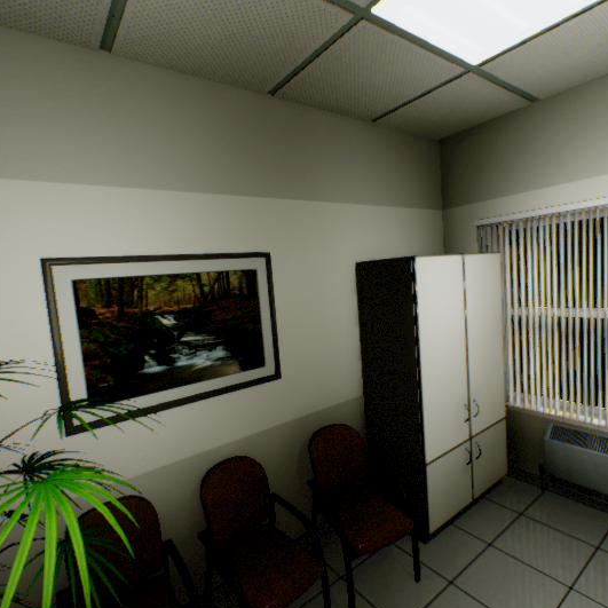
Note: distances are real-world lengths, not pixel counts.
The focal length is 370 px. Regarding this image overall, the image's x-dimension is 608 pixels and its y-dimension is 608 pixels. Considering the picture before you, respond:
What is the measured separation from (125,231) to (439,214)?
2959mm

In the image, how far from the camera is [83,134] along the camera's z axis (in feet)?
6.20

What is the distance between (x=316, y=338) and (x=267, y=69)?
5.90 ft

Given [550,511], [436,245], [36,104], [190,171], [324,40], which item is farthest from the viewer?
[436,245]

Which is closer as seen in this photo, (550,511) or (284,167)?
(284,167)

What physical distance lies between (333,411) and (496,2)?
8.77 ft

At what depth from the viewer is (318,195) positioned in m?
2.81

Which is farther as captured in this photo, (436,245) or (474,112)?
(436,245)

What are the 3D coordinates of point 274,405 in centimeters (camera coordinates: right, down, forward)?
(-21, 72, 259)

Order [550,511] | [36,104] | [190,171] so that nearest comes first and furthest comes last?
[36,104] → [190,171] → [550,511]

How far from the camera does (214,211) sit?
2.31 meters

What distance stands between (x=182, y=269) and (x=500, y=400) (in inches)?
114

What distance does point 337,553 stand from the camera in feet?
8.75

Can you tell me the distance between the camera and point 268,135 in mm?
2542

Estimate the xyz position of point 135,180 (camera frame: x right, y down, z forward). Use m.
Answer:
(-0.93, -0.68, 2.04)

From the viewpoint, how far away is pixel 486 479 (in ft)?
10.2

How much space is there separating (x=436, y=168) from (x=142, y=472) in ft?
11.9

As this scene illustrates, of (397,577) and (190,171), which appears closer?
(190,171)

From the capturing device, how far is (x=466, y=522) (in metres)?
2.88

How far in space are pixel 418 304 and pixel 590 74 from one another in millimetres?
2026

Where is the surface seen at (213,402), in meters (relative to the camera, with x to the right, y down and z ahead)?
(-0.58, 0.63, 2.32)

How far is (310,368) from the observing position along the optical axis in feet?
9.13

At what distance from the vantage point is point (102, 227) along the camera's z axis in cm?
195
